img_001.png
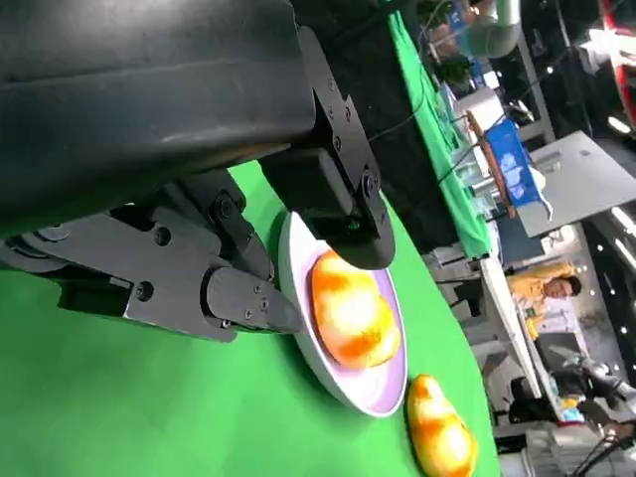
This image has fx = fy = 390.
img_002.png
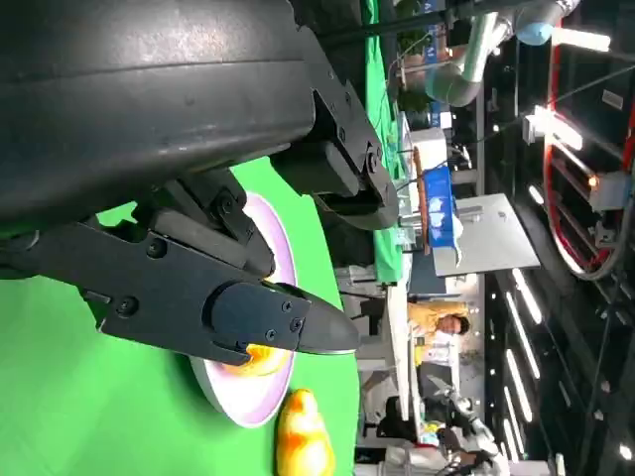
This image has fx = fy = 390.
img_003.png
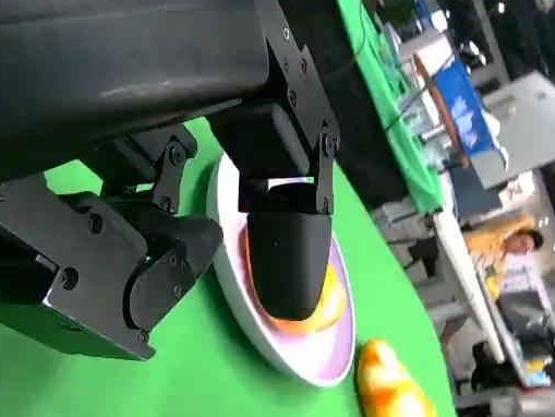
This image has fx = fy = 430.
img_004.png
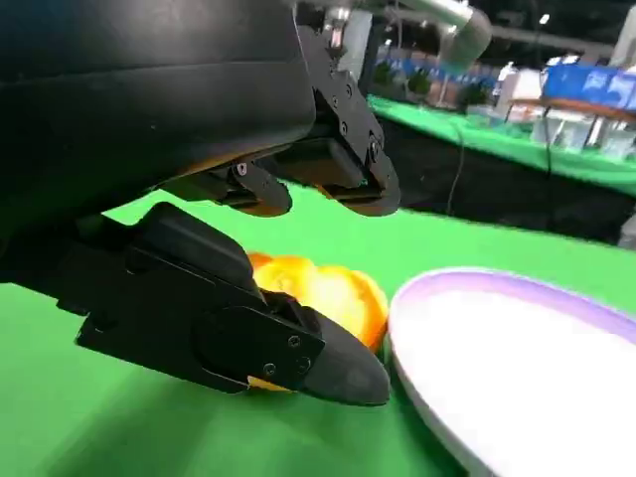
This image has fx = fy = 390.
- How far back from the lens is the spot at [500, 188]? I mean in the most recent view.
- Approximately 0.823 metres.
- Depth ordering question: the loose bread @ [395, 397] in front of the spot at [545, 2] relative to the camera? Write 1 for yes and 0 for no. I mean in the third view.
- 1
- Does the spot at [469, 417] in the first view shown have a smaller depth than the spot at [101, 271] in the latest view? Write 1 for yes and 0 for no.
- 0
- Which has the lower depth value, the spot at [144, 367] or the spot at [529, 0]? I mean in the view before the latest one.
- The spot at [144, 367].
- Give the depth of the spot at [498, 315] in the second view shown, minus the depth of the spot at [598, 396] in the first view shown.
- 3.342 metres.
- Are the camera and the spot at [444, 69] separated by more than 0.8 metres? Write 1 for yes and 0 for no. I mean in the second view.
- 1
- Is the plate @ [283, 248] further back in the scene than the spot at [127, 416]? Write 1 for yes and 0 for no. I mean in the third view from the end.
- 1
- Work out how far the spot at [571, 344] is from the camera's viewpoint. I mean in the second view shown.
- Approximately 5.164 metres.
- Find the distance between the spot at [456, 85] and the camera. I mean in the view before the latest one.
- Approximately 1.065 metres.
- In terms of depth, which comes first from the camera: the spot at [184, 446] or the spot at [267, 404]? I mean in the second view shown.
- The spot at [184, 446].
